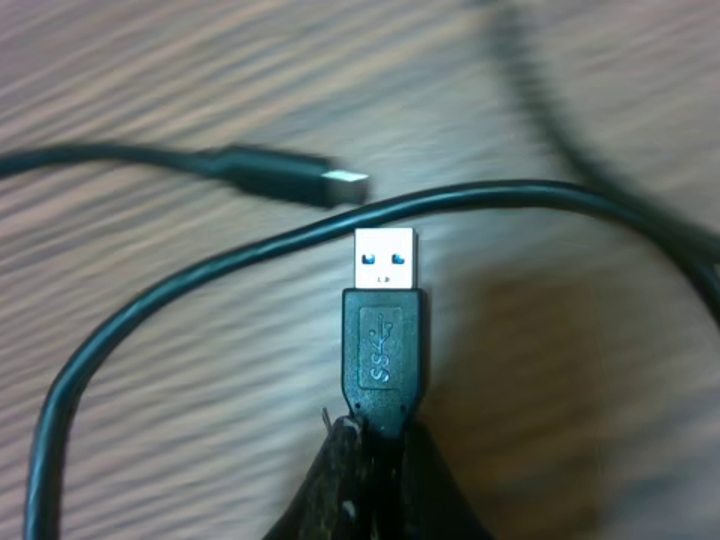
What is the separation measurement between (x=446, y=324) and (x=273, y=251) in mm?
40

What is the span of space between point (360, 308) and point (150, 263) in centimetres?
5.2

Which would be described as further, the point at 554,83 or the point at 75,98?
the point at 75,98

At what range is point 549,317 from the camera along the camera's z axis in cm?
9.5

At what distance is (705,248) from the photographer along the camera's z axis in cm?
8.9

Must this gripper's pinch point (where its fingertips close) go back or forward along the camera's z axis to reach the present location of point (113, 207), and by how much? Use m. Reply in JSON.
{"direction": "forward", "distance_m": 0.022}

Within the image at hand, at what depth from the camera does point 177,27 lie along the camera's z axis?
11.6 cm

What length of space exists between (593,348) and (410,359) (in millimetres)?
37

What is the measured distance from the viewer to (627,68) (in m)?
0.10

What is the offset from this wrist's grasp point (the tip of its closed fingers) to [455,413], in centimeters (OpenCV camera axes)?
(1.2, -0.5, 0.3)

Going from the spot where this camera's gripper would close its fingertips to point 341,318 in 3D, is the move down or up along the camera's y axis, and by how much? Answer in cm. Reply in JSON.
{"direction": "up", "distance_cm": 2.4}

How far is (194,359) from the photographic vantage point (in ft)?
0.36

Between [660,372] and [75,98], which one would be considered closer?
[660,372]

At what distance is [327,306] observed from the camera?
10.4 centimetres

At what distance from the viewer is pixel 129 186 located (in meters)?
0.12

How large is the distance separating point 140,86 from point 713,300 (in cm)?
13.2

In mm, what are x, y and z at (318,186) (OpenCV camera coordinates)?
(-9, -18, 106)

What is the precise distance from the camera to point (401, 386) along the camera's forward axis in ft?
0.29

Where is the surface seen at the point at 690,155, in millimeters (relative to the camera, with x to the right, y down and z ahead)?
(66, -23, 91)

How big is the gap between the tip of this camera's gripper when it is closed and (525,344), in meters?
0.03

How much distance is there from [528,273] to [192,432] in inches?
3.12

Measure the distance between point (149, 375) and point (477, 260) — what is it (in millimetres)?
76

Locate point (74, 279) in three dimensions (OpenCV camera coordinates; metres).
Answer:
(-0.066, 0.002, 0.117)

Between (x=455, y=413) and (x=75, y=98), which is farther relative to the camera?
(x=75, y=98)

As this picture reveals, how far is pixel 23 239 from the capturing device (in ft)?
0.40
